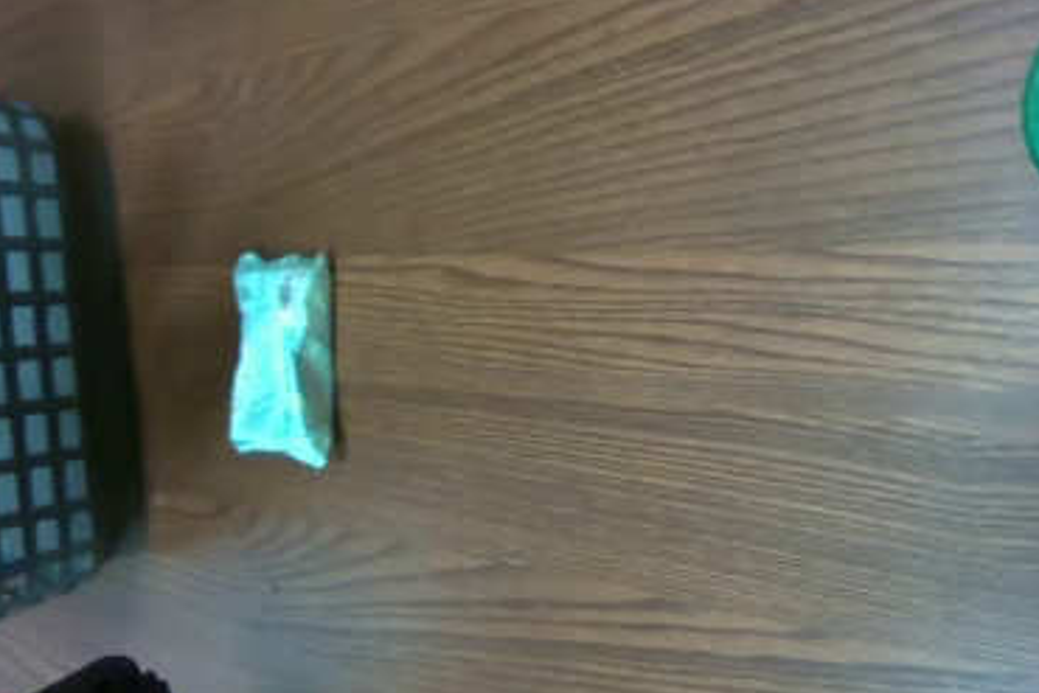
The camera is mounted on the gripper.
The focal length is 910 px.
(1) From the point of view of a person staring straight into this camera, is the green packet at (x=285, y=385) toward their left or right?
Solution: Right
(2) For someone standing in front of the camera and facing it, is the green packet at (x=285, y=385) to their right or left?
Solution: Right
